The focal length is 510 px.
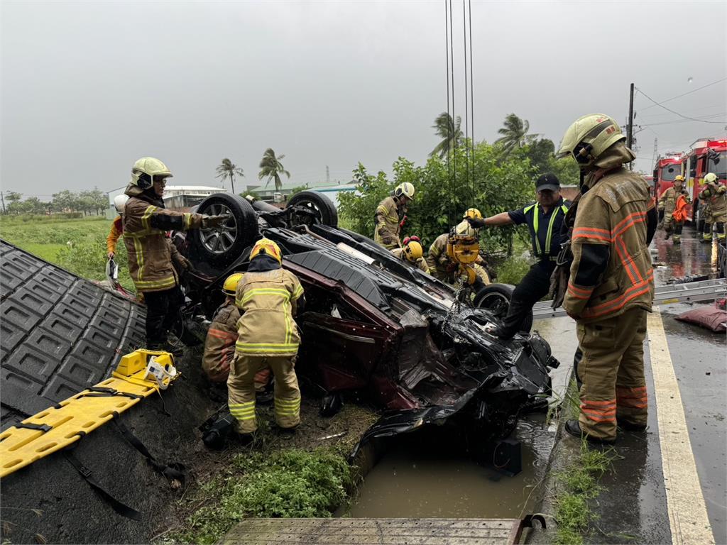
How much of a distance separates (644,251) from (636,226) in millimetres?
167

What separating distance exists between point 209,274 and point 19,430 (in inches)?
98.1

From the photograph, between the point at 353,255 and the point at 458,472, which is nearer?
the point at 458,472

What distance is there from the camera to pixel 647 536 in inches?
86.7

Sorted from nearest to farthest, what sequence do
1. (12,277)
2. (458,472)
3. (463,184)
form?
1. (458,472)
2. (12,277)
3. (463,184)

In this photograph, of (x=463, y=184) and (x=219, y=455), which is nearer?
(x=219, y=455)

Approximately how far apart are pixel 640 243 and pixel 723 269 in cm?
606

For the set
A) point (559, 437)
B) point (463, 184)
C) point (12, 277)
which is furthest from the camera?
point (463, 184)

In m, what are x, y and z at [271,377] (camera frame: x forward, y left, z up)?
(4.45, 0.81, -0.92)

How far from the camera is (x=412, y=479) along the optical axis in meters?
3.77

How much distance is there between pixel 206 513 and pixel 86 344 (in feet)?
7.02

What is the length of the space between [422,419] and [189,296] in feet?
10.0

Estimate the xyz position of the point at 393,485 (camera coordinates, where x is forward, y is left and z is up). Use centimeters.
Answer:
(373, -22, -157)

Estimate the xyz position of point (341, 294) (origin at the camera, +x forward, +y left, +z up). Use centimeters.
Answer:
(411, 18, -18)

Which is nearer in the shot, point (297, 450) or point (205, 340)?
point (297, 450)

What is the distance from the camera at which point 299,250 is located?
4828 mm

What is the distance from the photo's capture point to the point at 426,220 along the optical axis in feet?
33.1

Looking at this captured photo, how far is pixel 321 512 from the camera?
3.12 meters

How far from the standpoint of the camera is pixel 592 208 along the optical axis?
2.73m

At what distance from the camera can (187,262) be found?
5.16m

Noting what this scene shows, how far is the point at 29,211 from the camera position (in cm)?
2795

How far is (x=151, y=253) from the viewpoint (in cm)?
450

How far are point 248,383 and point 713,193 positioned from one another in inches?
451
